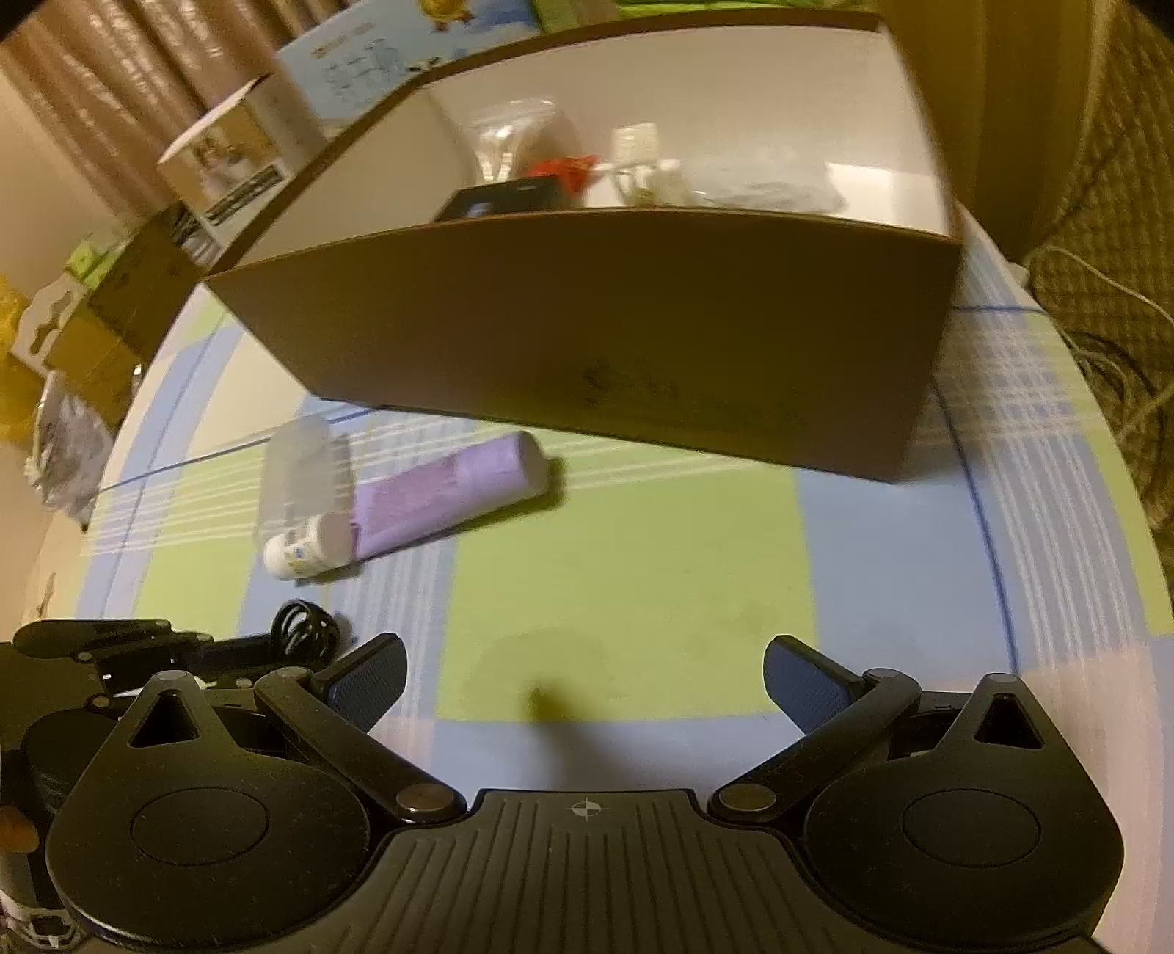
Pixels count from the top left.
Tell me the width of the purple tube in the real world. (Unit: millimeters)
30
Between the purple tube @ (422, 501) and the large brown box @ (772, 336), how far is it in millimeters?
161
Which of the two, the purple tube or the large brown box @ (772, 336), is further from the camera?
purple tube
